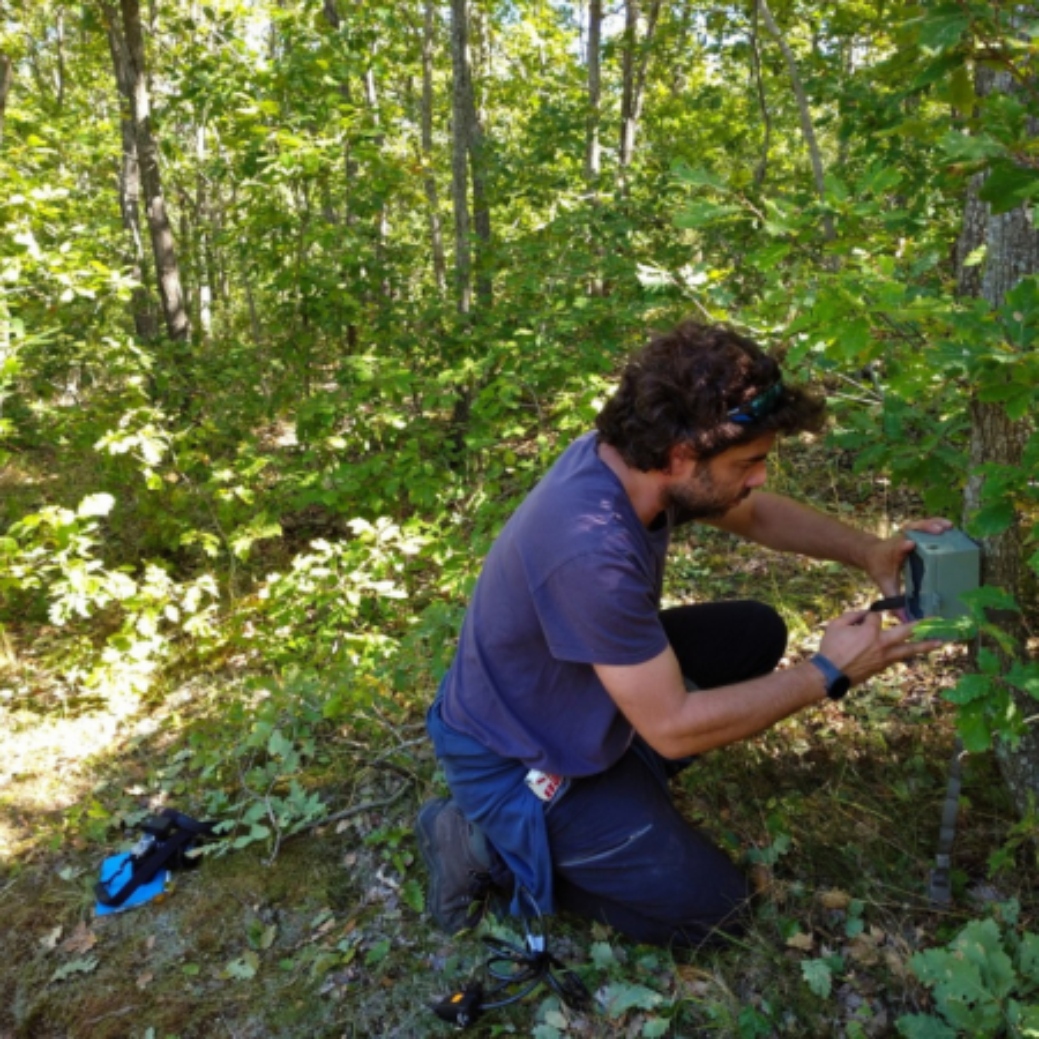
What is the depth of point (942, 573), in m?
1.982
